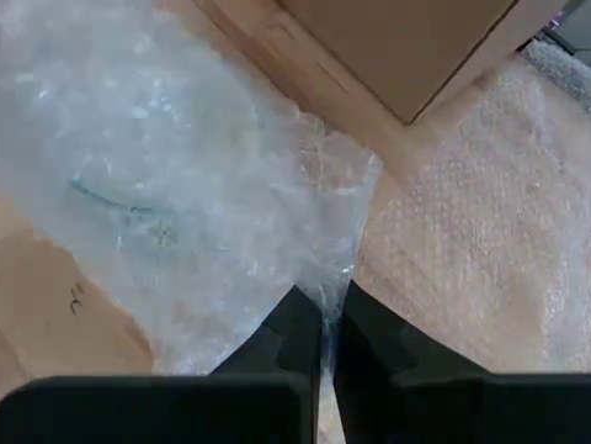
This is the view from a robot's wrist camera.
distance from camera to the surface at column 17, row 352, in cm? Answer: 18.7
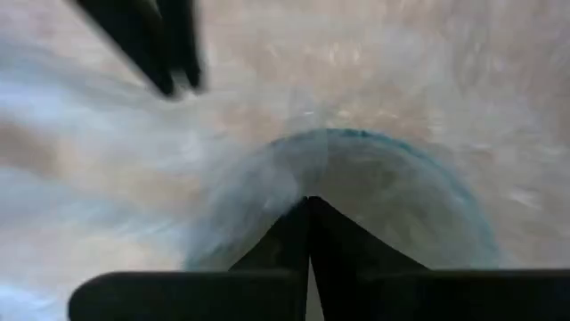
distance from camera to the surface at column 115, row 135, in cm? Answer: 19.5
